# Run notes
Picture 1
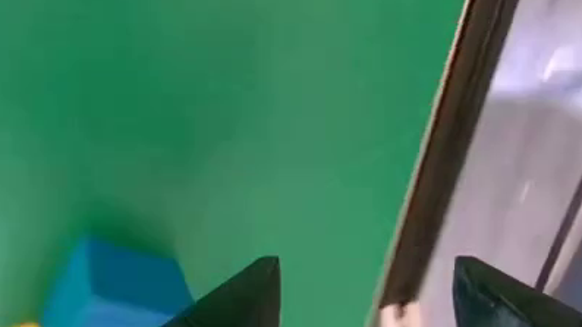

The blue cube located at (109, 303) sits twelve centimetres from the camera.
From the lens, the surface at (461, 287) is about ten centimetres away.
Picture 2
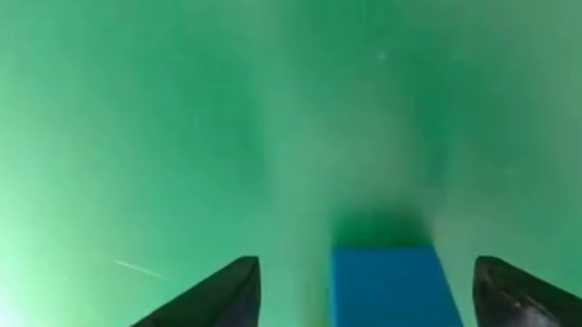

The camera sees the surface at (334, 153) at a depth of twelve centimetres.
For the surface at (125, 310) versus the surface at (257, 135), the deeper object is the surface at (125, 310).
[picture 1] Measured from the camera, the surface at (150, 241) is fifteen centimetres away.
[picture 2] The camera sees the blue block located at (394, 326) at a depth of ten centimetres.
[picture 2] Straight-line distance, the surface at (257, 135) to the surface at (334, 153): two centimetres.
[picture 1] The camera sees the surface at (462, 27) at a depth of sixteen centimetres.
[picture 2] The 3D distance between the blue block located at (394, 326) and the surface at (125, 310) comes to nine centimetres.
